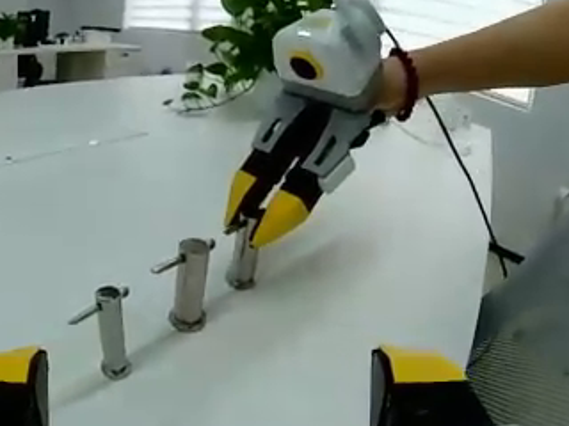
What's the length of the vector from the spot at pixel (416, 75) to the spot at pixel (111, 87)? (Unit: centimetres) 98.7 cm.
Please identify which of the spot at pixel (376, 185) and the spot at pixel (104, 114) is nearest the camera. The spot at pixel (376, 185).
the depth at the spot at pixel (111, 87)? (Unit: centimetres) 100.6 cm.
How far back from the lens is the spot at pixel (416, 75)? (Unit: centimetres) 30.0 cm.
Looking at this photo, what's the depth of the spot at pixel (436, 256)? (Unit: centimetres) 41.5 cm.
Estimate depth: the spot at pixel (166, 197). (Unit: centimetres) 42.2 cm.
